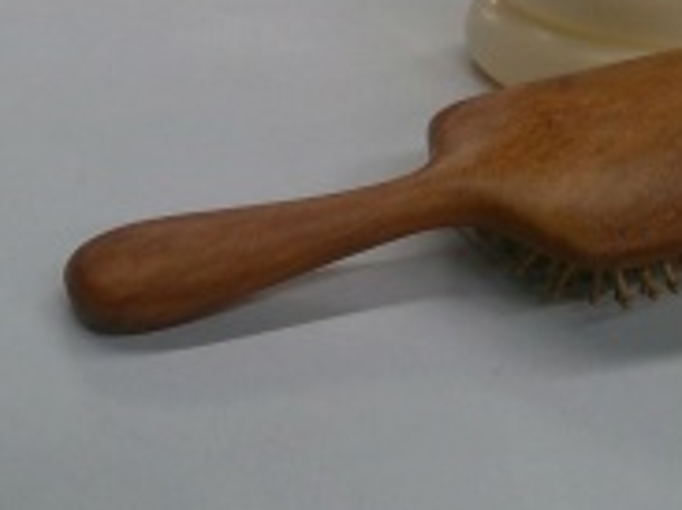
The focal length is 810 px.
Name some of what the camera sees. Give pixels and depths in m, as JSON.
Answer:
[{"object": "hairbrush", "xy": [501, 195], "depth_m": 0.217}]

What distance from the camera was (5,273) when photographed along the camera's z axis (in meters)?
0.205

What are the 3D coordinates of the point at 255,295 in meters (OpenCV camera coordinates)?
(-0.024, 0.011, 0.216)

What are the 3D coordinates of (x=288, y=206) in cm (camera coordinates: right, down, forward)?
(-1.4, -1.2, 20.9)

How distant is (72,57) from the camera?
31.4 cm

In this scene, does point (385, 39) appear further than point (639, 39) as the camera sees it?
Yes

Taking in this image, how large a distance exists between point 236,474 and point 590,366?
101 mm

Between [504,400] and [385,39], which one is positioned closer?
[504,400]

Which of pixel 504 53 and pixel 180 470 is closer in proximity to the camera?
pixel 180 470

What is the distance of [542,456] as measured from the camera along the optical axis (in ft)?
0.627

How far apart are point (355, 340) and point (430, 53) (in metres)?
0.204

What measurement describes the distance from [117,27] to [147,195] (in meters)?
0.135

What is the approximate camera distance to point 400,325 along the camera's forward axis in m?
0.218

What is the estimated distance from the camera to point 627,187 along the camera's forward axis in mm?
218

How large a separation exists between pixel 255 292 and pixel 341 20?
21.7 cm

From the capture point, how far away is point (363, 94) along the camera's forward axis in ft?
1.084

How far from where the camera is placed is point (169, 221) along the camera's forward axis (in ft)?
0.658

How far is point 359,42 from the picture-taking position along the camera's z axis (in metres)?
0.374
